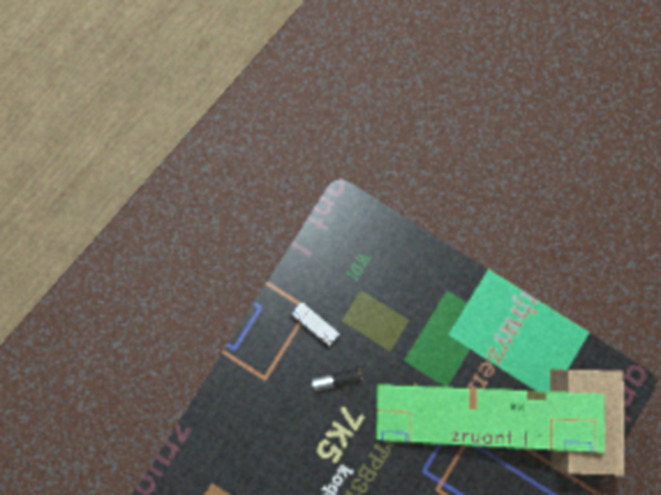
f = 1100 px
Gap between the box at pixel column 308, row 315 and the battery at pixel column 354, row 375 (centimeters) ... 2.9
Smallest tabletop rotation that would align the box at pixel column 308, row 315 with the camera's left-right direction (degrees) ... 40
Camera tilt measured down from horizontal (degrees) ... 82
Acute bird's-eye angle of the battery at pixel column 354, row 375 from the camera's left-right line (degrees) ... 13
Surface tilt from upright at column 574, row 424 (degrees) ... 71
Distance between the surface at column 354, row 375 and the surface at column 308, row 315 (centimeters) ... 7.7
